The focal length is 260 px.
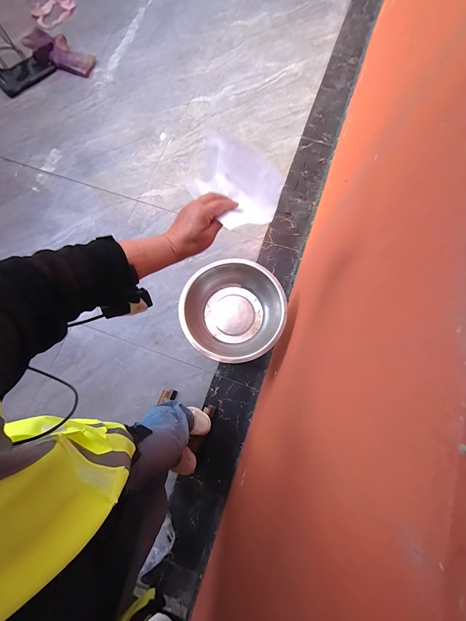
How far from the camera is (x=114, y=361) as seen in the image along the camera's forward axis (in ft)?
4.410

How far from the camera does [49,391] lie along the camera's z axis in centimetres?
129.7

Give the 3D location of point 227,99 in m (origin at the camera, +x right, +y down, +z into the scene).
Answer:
(-0.036, -1.424, 1.762)

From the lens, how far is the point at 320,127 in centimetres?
167.4

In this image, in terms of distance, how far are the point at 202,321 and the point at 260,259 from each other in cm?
71.5

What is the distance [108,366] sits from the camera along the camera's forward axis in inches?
52.69

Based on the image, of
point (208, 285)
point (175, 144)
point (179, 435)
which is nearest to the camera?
point (179, 435)

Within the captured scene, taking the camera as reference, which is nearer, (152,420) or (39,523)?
(39,523)

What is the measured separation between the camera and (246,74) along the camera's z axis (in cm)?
180.9

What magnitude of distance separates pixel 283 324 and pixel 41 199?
5.715 ft

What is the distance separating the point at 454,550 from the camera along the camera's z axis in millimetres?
155

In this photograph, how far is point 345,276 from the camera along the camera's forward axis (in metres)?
0.527

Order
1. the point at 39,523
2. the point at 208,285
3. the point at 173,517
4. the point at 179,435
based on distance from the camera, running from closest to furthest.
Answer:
the point at 39,523
the point at 179,435
the point at 208,285
the point at 173,517

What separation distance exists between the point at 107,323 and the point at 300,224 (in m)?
1.229

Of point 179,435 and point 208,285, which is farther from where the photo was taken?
point 208,285

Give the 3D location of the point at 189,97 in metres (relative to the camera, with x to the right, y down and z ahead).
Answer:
(-0.296, -1.456, 1.785)

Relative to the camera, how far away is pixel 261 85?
1801mm

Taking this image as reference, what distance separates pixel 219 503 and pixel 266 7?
125.33 inches

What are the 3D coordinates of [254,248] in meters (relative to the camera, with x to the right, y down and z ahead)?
(0.122, -0.358, 1.518)

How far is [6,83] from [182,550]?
300.1cm

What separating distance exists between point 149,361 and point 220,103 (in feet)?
5.722

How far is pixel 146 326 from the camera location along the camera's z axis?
1.408 m

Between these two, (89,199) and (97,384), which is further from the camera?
(89,199)
